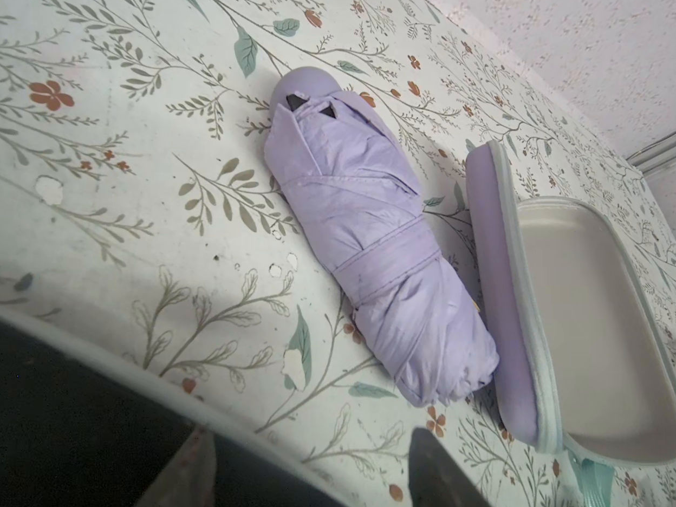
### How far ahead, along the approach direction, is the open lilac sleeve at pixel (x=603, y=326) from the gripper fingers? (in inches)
5.7 in.

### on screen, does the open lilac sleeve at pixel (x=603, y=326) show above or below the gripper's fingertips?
Above.

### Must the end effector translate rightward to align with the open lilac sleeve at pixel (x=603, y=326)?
Yes.

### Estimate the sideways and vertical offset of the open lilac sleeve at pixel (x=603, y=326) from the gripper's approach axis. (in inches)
Right: 8.0 in / down: 3.1 in.

